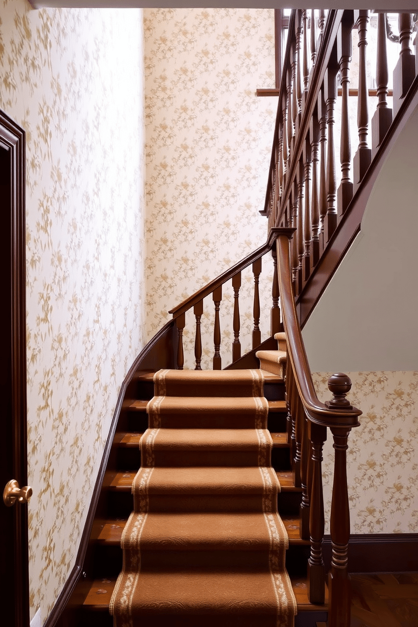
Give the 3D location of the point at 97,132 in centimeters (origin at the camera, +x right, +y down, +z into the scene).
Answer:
(-60, -98, 242)

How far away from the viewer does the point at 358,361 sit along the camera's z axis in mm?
3422

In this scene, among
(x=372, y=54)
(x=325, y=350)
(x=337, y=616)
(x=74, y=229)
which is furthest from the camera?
(x=372, y=54)

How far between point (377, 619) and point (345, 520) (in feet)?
5.71

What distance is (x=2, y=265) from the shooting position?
1.31m

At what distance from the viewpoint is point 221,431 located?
2.71 meters

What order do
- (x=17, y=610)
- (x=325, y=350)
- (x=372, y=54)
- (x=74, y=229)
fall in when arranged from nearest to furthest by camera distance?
(x=17, y=610) → (x=74, y=229) → (x=325, y=350) → (x=372, y=54)

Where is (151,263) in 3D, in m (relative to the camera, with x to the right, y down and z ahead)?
(-0.60, -0.52, 4.70)

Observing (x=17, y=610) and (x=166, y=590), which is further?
(x=166, y=590)

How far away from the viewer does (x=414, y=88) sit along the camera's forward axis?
152 centimetres

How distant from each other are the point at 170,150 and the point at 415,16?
11.0ft

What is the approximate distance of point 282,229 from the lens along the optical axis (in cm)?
303

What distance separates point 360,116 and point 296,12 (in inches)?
73.5

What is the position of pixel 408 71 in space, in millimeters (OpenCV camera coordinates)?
(695, -844, 1565)

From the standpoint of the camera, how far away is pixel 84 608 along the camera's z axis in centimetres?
190

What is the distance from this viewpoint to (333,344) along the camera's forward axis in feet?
10.3

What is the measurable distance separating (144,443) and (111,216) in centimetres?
138

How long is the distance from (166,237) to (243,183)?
1.00 meters

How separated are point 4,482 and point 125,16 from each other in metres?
3.59

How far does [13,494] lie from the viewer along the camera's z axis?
1266 mm

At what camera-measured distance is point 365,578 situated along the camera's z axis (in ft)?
11.6

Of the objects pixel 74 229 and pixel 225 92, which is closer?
pixel 74 229

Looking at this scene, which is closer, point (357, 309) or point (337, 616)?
point (337, 616)
